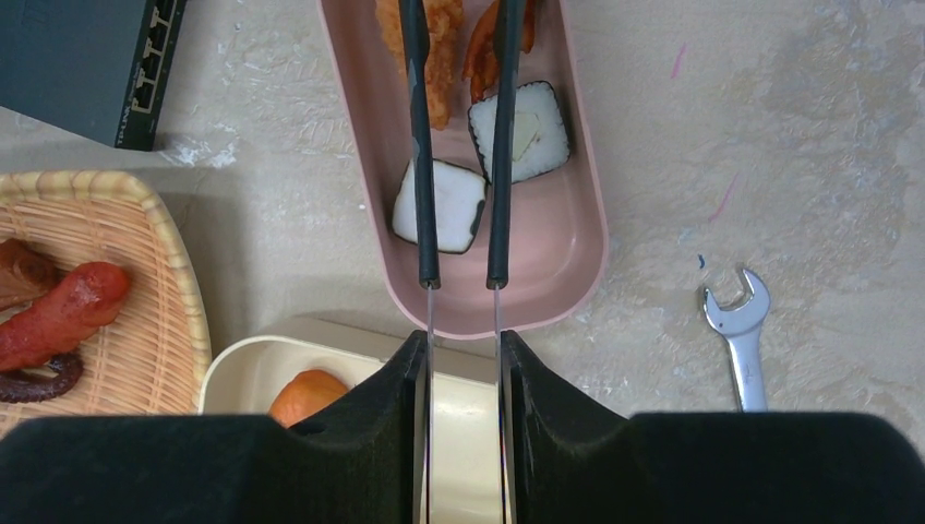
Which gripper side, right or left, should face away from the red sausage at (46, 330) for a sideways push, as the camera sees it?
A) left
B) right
B
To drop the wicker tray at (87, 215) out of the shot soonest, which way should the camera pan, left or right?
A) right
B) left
A
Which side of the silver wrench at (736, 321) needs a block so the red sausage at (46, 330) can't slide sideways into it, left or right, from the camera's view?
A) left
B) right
A
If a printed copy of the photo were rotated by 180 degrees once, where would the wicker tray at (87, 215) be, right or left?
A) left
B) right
B
